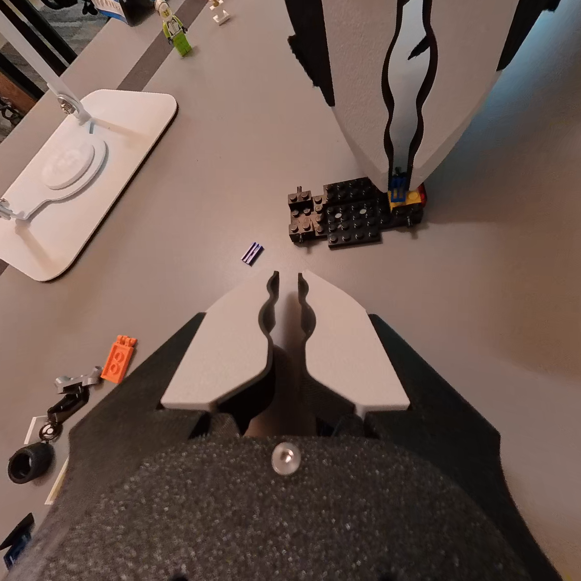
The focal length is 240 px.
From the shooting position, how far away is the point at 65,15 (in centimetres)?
243.4

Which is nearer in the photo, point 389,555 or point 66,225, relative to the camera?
point 389,555

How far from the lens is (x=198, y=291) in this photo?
0.175 metres

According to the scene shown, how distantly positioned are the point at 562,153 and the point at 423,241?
0.304 feet

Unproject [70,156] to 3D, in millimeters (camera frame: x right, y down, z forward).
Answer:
(-228, -139, 253)

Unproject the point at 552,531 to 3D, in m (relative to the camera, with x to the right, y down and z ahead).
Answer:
(0.102, 0.094, 0.095)

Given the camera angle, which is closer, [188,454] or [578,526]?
[188,454]

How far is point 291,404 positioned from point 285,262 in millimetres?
87

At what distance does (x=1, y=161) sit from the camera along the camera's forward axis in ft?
1.027

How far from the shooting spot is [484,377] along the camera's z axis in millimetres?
116

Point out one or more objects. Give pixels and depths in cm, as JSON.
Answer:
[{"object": "white stand", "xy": [94, 163], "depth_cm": 24.4}, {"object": "tyre", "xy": [30, 465], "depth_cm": 15.9}, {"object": "yellow brick", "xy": [408, 197], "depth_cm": 14.2}, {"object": "plain grey table", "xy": [220, 157], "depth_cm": 21.4}]

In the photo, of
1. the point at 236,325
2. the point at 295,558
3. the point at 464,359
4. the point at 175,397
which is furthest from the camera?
the point at 464,359

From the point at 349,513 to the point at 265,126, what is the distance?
0.825ft

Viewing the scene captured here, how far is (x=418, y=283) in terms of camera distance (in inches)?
5.45

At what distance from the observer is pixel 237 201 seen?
7.59 inches

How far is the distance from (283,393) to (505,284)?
0.432 feet

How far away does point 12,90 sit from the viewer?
60.58 inches

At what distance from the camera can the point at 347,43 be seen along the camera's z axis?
9.7cm
